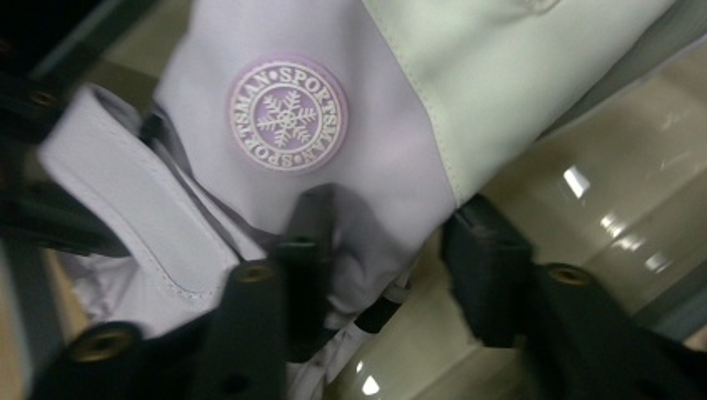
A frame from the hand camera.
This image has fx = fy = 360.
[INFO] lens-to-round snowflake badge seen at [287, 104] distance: 3.2 in
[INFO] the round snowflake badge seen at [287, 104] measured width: 1.0 in
